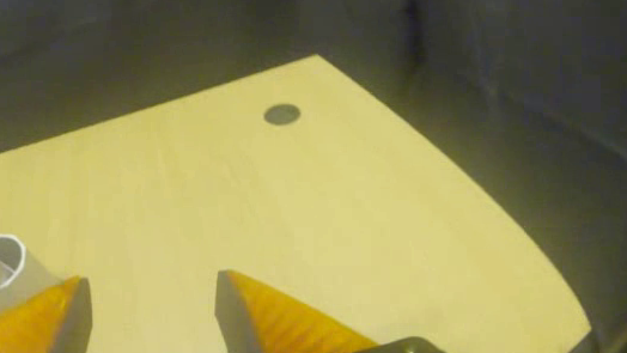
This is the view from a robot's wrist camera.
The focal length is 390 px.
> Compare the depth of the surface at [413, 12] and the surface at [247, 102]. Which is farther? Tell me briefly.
It would be the surface at [413, 12].
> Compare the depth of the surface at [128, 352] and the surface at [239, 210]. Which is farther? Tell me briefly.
It would be the surface at [239, 210].
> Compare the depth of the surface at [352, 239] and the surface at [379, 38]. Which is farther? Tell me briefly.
It would be the surface at [379, 38].
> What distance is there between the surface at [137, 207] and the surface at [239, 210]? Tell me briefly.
Approximately 12.7 cm.
